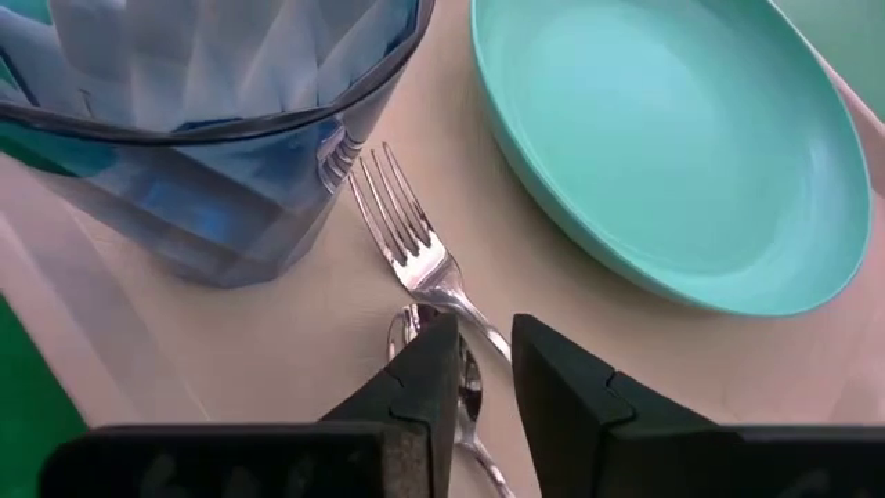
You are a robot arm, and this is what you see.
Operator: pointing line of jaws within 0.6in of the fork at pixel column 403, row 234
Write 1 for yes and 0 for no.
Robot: 0
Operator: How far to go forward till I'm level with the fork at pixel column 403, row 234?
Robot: roughly 3.1in
